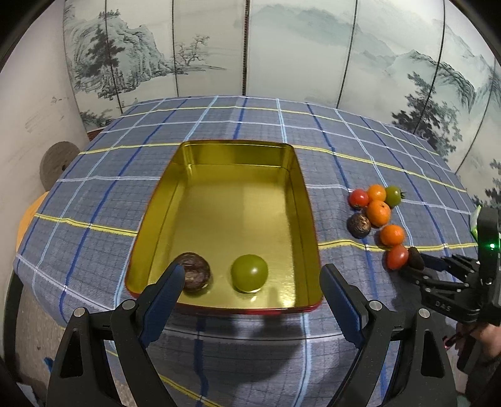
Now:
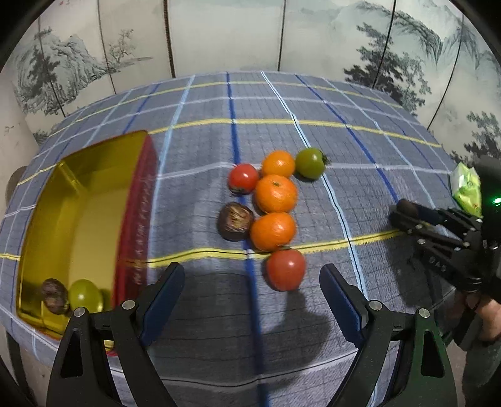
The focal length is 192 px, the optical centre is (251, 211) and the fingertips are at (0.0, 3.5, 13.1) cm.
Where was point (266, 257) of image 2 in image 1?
[386, 251]
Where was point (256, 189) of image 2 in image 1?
[368, 207]
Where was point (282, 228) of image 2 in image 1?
[399, 234]
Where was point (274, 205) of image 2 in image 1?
[382, 219]
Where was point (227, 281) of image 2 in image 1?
[362, 261]
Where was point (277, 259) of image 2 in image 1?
[394, 252]
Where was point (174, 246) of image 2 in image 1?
[323, 237]
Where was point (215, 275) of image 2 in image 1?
[356, 256]
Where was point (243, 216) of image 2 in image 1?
[367, 222]
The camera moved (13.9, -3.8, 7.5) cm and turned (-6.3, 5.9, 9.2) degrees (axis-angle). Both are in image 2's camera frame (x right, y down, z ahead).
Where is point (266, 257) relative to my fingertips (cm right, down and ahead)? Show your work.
Same point in image 1: (386, 251)
Lens distortion: too large to triangulate
Depth ≈ 16.4 cm
Right of the camera = (x - centre x) * depth / focal length = (266 - 251) * 16.4 / 192 = 1.3 cm
Down from the camera = (y - centre y) * depth / focal length = (257 - 211) * 16.4 / 192 = 3.9 cm
Offset = (right, down, depth) - fingertips = (1.3, 3.9, 16.4) - (0.0, 3.5, 13.1) = (1.3, 0.4, 3.3) cm
Between the fingers? no
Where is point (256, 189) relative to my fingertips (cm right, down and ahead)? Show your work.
Same point in image 1: (368, 207)
Lens distortion: too large to triangulate
Depth ≈ 17.7 cm
Right of the camera = (x - centre x) * depth / focal length = (256 - 251) * 17.7 / 192 = 0.5 cm
Down from the camera = (y - centre y) * depth / focal length = (189 - 211) * 17.7 / 192 = -2.0 cm
Offset = (right, down, depth) - fingertips = (0.5, -2.0, 17.7) - (0.0, 3.5, 13.1) = (0.5, -5.5, 4.6) cm
Between the fingers? no
